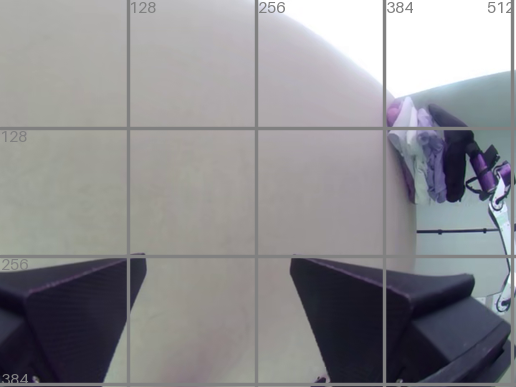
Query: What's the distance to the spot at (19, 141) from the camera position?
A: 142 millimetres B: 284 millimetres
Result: A
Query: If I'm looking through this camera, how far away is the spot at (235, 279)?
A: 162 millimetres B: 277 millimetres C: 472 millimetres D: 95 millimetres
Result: B
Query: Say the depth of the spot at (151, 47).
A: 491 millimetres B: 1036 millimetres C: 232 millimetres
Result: C
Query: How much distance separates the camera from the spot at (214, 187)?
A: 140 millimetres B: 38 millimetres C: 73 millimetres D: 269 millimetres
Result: D
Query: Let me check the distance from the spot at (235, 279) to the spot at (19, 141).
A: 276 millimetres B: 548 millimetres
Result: A
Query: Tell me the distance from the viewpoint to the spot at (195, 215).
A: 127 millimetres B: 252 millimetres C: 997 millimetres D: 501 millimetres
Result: B
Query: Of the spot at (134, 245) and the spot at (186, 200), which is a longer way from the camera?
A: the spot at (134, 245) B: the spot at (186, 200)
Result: B
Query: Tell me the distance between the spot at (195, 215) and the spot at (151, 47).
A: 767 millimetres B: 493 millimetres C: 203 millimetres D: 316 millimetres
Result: C
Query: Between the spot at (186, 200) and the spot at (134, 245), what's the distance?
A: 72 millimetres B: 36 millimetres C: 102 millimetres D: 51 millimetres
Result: A
